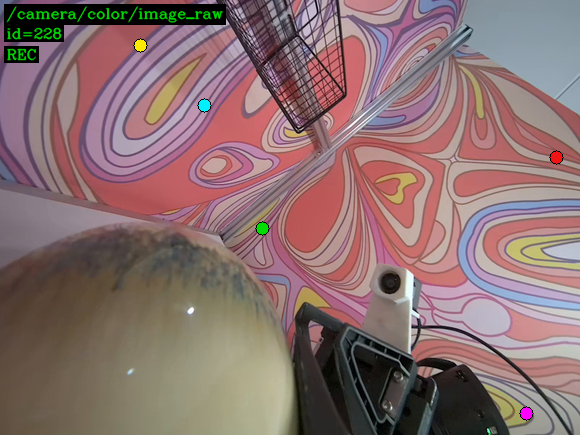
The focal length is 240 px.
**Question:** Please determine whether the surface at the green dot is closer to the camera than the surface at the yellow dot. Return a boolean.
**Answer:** false

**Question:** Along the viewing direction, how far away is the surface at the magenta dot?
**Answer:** 0.549 meters

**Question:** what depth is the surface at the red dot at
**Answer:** 0.606 meters

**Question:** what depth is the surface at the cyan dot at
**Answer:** 0.460 meters

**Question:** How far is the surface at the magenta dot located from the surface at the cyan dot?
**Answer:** 0.902 meters

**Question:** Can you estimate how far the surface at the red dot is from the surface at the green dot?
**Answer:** 0.784 meters

